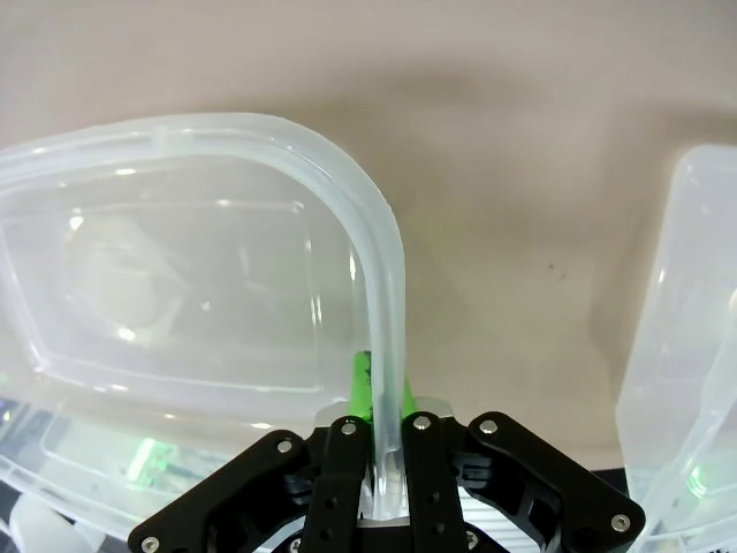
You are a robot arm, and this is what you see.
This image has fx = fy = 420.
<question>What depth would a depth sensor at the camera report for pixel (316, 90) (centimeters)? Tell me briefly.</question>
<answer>15.7 cm, roughly.</answer>
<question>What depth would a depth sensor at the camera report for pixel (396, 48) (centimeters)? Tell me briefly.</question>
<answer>14.5 cm, roughly.</answer>
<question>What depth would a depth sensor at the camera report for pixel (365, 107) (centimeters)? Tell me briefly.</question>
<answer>15.8 cm, roughly.</answer>
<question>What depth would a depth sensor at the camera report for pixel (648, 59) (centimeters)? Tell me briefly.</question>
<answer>12.9 cm, roughly.</answer>
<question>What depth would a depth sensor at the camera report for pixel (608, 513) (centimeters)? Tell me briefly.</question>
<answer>7.1 cm, roughly.</answer>
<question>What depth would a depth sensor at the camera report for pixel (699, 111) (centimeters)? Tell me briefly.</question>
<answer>13.3 cm, roughly.</answer>
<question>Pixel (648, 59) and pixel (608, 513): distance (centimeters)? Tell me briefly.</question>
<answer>Roughly 16.8 cm.</answer>
